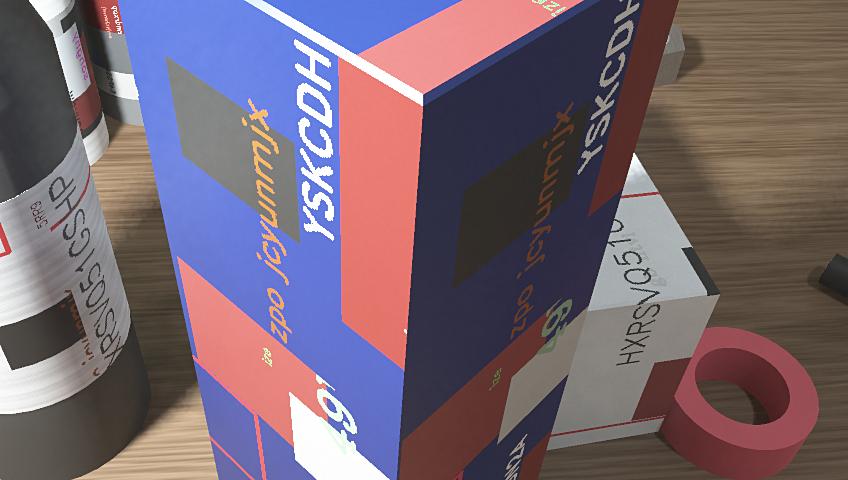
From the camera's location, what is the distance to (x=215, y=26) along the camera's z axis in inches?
4.69

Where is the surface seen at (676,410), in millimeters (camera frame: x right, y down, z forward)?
(85, 57, 289)

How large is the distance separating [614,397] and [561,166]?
0.159m

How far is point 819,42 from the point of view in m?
0.496

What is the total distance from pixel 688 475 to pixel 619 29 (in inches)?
8.11

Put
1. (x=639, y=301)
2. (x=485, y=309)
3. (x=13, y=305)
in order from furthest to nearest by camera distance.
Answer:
(x=639, y=301) → (x=13, y=305) → (x=485, y=309)

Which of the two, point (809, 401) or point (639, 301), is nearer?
point (639, 301)

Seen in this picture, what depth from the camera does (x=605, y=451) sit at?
0.294 meters

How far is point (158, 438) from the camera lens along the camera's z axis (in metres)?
0.288

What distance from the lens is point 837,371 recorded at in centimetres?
32.5

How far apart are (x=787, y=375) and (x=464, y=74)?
241 millimetres

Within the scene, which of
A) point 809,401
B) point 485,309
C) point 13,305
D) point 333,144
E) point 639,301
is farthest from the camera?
point 809,401

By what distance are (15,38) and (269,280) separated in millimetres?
90

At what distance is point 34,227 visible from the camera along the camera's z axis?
209 millimetres

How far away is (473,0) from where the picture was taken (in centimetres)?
11.3

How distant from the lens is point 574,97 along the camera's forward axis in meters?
0.127

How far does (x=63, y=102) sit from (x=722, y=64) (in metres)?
0.371

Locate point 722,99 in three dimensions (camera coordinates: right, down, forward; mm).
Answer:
(156, -73, 449)

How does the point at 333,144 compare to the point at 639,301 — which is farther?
the point at 639,301

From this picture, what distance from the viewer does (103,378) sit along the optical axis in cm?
25.8

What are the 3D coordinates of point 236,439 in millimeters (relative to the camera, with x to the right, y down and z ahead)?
(-45, 48, 209)

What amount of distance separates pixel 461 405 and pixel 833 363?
225 millimetres

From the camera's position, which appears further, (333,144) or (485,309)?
(485,309)
